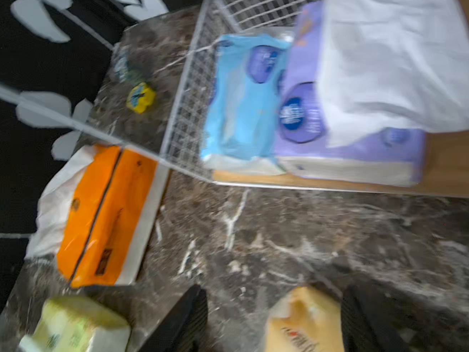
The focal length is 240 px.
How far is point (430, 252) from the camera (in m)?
0.178
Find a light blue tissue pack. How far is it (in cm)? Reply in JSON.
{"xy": [242, 120], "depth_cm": 23.0}
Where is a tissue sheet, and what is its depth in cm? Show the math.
Location: (399, 75)
Edges: (321, 44), (467, 26)
Size in the image = sqrt((467 - 321)^2 + (44 - 26)^2) = 147 px
Physical size ≈ 8.7 cm
Depth = focal length * physical size / size in the image = 240 * 8.7 / 147 = 14.2 cm
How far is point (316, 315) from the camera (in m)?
0.169
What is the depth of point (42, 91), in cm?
50.4
